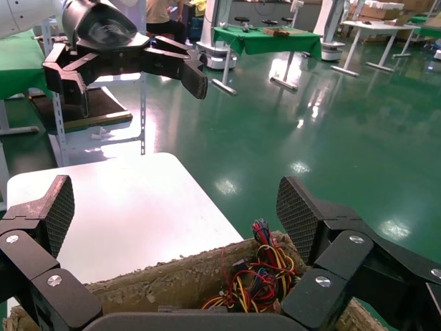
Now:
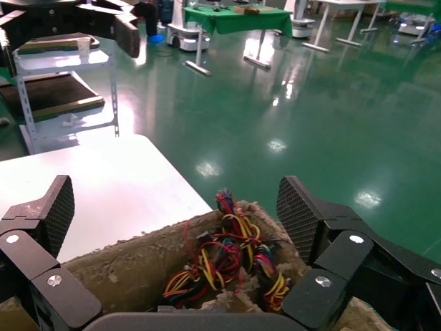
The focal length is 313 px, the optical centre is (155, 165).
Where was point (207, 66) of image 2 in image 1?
[233, 85]
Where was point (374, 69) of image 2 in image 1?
[406, 96]
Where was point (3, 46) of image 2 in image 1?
[82, 90]
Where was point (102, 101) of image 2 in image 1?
[130, 116]
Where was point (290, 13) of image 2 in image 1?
[320, 37]
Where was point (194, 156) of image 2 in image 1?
[216, 175]
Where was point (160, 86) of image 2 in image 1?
[185, 102]
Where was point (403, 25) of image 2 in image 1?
[439, 51]
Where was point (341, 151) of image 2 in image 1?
[368, 179]
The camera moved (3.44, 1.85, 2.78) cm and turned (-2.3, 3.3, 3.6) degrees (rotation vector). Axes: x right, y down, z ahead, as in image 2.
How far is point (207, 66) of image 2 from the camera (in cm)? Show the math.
In image 1: (233, 85)
Lens distortion: small
With the camera's turn undone = (233, 85) rotated by (2.3, -3.3, -3.6) degrees = (209, 68)
Shift in x = 209 - 207 = 2 px, too small to triangulate
Depth by eye ≈ 384.4 cm
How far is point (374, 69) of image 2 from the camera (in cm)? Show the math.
In image 1: (406, 96)
Lens distortion: small
With the camera's turn undone = (406, 96) rotated by (2.3, -3.3, -3.6) degrees = (375, 71)
Shift in y = 71 - 69 = 2 px, too small to triangulate
Depth by eye ≈ 386.3 cm
